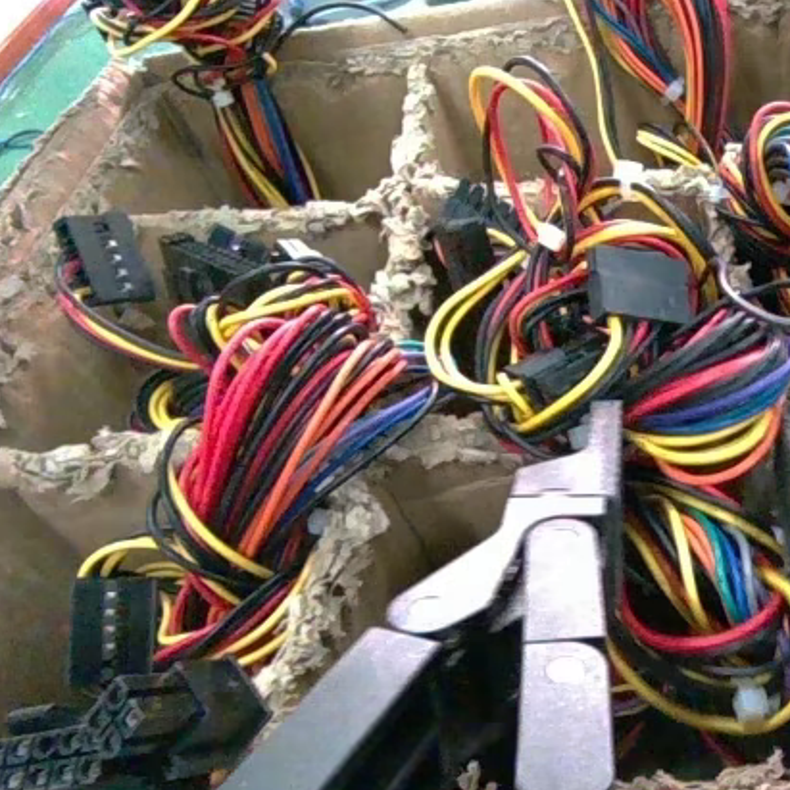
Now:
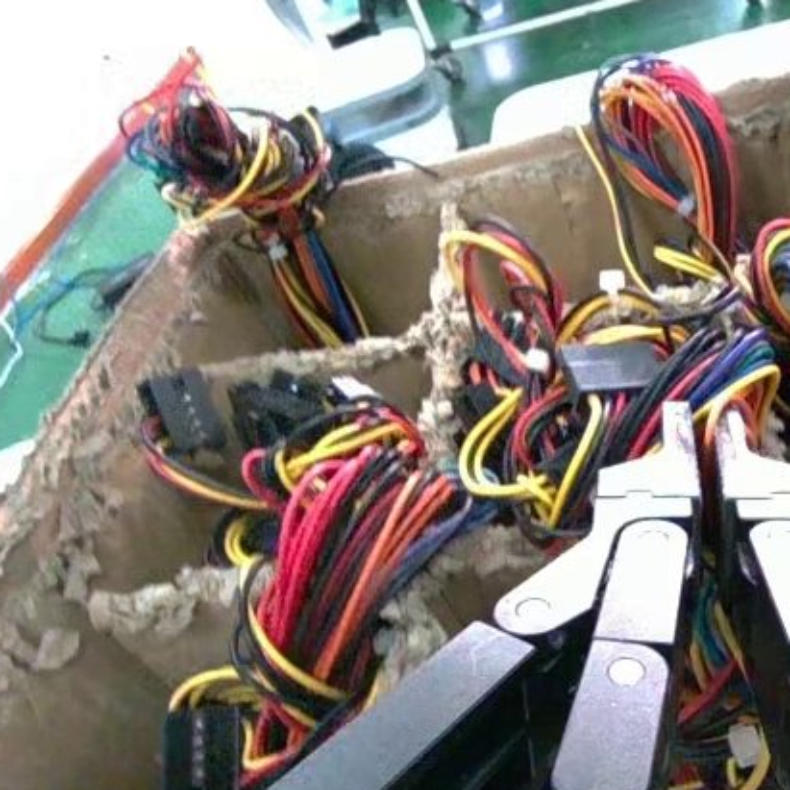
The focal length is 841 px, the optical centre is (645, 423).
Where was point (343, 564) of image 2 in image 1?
[275, 434]
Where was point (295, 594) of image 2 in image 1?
[221, 463]
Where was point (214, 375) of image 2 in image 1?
[145, 226]
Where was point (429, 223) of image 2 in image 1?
[394, 84]
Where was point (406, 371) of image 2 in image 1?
[361, 240]
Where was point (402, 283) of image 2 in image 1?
[361, 148]
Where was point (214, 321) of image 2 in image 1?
[148, 170]
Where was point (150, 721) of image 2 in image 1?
[59, 589]
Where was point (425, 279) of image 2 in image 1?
[387, 145]
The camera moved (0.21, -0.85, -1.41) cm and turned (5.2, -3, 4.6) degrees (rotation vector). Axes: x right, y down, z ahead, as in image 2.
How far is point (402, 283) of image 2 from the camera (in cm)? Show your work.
Match in image 1: (361, 148)
Lens distortion: small
Corrected for the turn = (361, 148) rotated by (-5.2, 3, -4.6) degrees = (398, 255)
Shift in y = 255 - 283 = -28 px
Pixels from centre = 255 - 423 = -168 px
Depth = (focal length * move down - pixels from centre * move ahead) / shift = (841 * (-0.85) - (-168) * (-1.41)) / (-28) = (-714.85 - 236.88) / (-28) = -951.73 / (-28) = 34.0 cm
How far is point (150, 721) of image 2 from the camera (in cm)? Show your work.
Match in image 1: (59, 589)
Lens distortion: small
Corrected for the turn = (59, 589) rotated by (-5.2, 3, -4.6) degrees = (127, 708)
Shift in x = 127 - 150 = -23 px
Pixels from centre = 127 - 645 = -518 px
Depth = (focal length * move right - pixels from centre * move ahead) / shift = (841 * 0.21 - (-518) * (-1.41)) / (-23) = (176.61 - 730.38) / (-23) = -553.77 / (-23) = 24.1 cm
